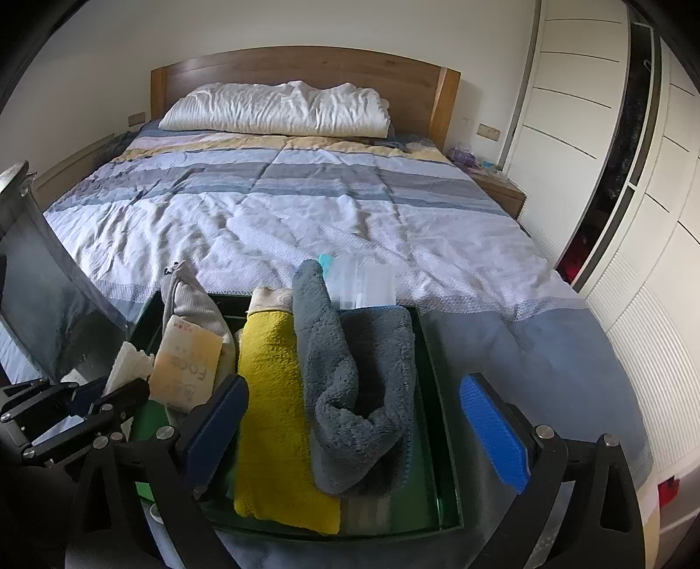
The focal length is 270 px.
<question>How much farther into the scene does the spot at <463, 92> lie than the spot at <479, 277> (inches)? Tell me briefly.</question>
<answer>Estimated 30.5 inches.</answer>
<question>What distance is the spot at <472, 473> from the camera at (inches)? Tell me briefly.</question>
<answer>Maybe 7.2 inches.</answer>
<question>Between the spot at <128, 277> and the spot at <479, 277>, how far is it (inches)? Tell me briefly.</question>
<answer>Somewhere around 20.7 inches.</answer>
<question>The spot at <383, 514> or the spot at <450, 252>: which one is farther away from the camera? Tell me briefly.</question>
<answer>It would be the spot at <450, 252>.</answer>
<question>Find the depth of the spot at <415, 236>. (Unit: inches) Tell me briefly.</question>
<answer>Maybe 17.8 inches.</answer>
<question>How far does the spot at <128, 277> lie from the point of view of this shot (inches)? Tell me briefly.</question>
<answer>Looks like 11.5 inches.</answer>
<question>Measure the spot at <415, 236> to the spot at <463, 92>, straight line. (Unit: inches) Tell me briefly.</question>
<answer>Around 57.3 inches, point to point.</answer>
